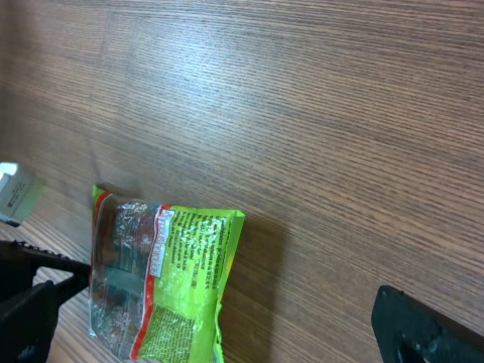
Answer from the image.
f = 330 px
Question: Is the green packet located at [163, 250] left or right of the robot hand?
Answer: Left.

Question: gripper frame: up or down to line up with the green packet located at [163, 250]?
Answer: Down.

